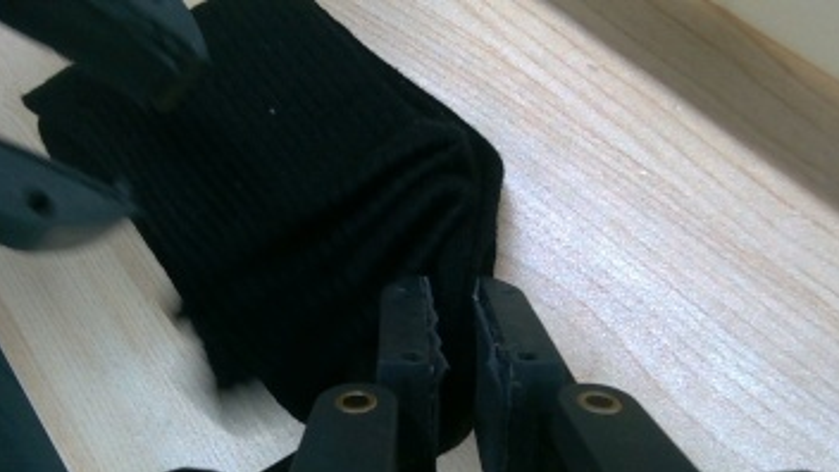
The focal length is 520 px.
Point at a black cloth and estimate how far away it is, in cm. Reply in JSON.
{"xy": [311, 179], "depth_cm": 13.9}
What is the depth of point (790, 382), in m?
0.111
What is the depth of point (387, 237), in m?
0.126
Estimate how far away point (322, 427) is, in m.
0.060
